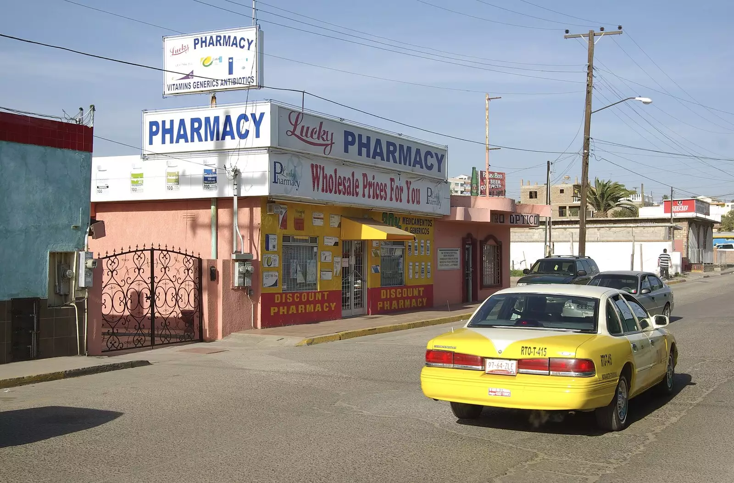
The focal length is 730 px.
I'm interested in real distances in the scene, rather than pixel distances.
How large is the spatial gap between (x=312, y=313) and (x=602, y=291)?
41.5 ft

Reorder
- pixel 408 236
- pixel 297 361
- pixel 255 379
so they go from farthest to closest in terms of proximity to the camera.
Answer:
1. pixel 408 236
2. pixel 297 361
3. pixel 255 379

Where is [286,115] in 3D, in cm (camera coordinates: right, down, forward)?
(-204, -322, 1872)

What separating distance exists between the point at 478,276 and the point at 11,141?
20061 millimetres

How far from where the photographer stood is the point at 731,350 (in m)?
14.3

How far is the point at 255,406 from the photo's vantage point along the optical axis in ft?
30.2

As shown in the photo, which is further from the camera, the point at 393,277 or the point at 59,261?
the point at 393,277

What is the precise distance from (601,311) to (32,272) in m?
10.2

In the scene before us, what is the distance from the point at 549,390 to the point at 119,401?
576cm

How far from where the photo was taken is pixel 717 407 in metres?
8.91

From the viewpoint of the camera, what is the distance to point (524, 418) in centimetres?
830

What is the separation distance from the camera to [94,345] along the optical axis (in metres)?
14.2

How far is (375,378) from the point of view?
37.3 ft

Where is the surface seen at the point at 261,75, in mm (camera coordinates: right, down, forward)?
(-2900, -4560, 20141)

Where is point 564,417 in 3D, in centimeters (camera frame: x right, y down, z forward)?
(227, 202, 847)

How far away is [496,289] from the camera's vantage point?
30547 mm

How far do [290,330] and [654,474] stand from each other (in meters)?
12.7

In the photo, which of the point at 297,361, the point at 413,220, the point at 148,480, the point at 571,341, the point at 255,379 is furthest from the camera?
the point at 413,220

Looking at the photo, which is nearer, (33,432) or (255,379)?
(33,432)

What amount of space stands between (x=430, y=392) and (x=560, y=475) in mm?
1868

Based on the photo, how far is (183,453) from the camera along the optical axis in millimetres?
6875

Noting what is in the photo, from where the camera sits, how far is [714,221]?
2803 inches

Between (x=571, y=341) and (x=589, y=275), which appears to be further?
(x=589, y=275)
